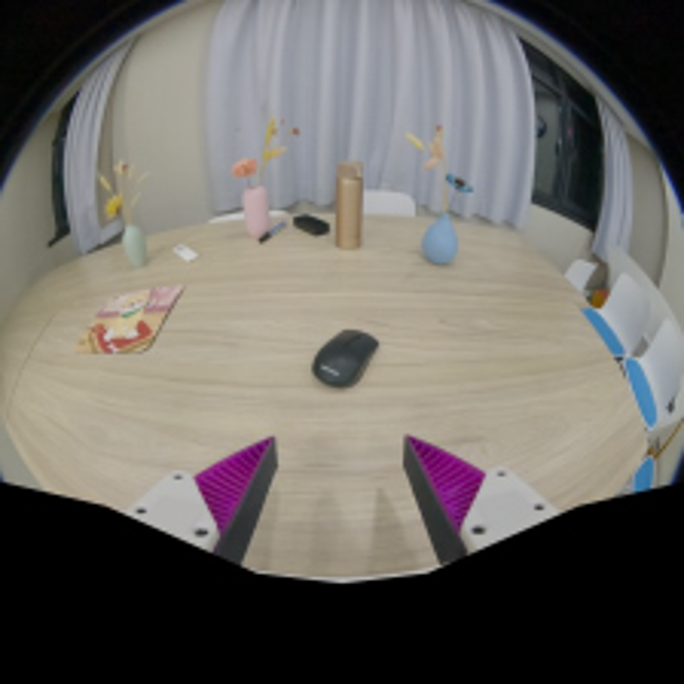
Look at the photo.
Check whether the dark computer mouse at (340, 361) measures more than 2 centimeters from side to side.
Yes.

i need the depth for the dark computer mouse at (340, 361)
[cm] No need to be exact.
Its depth is about 33 centimeters.

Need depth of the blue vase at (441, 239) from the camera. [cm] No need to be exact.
Maybe 54 centimeters.

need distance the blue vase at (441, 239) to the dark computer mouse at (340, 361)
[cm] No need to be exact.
Roughly 40 centimeters in a straight line.

